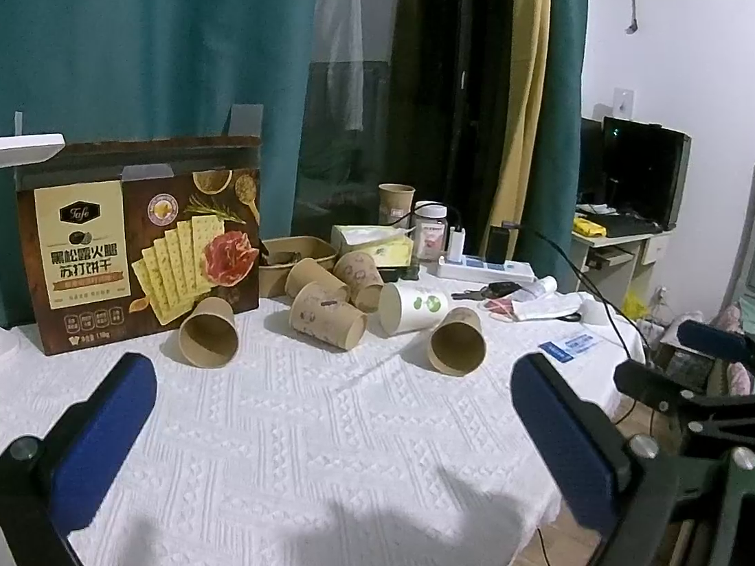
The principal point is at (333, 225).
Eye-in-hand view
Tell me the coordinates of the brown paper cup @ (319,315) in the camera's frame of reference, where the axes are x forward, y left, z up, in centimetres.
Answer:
(53.1, 1.3, -10.4)
